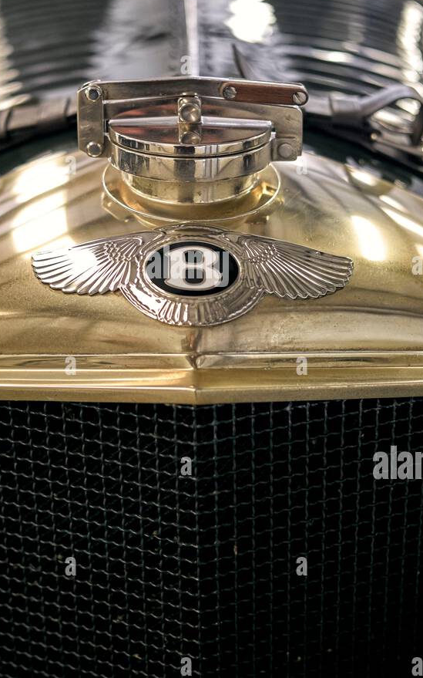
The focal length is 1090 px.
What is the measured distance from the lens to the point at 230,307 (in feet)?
3.74

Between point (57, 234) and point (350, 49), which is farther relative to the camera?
point (350, 49)

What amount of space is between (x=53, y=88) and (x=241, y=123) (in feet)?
1.63

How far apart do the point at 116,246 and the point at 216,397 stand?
20 cm

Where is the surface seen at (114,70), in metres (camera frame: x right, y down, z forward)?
(-0.14, -0.39, 1.57)

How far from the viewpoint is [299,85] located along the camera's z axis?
1172 millimetres

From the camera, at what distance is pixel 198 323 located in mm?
1129

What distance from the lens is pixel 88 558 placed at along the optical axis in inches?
49.9

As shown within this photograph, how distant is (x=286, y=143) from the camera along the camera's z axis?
1.22 metres

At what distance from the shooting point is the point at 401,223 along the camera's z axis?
1.27 meters

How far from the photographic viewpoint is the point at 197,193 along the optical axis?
3.94 feet

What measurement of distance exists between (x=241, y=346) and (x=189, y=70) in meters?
0.51

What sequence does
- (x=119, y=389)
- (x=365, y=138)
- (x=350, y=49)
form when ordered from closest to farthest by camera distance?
1. (x=119, y=389)
2. (x=365, y=138)
3. (x=350, y=49)

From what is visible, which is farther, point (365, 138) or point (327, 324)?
point (365, 138)

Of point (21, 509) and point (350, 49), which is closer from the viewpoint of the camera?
point (21, 509)

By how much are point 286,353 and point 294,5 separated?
965mm

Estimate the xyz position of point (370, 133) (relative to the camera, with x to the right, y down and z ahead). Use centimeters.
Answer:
(21, -27, 142)

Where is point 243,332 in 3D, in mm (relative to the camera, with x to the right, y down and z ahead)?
(33, -7, 1137)

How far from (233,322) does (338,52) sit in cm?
77

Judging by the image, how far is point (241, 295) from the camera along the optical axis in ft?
3.76

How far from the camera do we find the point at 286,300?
1.16 m

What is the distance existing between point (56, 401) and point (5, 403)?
0.06 m

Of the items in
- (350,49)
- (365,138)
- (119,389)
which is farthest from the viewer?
(350,49)
